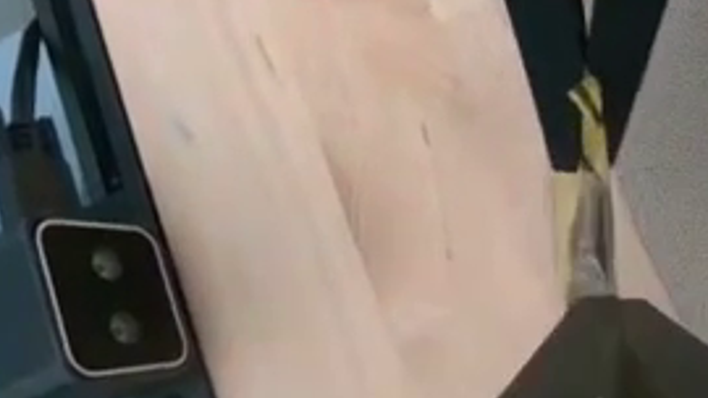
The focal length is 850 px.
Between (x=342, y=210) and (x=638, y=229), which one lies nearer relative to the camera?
(x=638, y=229)

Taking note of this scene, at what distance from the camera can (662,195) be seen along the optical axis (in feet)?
0.72

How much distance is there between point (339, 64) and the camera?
10.36 inches

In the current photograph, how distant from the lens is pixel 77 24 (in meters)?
0.30

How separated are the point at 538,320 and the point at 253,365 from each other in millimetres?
87

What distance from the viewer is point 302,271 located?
260 mm

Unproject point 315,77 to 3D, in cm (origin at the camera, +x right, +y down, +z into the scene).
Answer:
(-1.0, -3.7, 26.6)

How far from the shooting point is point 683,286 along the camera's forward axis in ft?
0.70

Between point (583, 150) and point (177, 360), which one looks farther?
point (177, 360)

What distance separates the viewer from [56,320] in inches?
8.95

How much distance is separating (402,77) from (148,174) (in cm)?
8.8

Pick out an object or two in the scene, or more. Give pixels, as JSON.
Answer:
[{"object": "thin yellow strip", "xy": [583, 208]}]

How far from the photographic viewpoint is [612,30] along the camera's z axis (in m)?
0.11

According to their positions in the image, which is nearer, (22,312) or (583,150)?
(583,150)

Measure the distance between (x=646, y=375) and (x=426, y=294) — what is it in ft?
0.54

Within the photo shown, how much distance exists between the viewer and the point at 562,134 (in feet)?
0.37

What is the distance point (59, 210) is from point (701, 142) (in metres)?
0.18

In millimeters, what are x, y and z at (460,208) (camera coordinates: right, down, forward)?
(31, 3, 243)
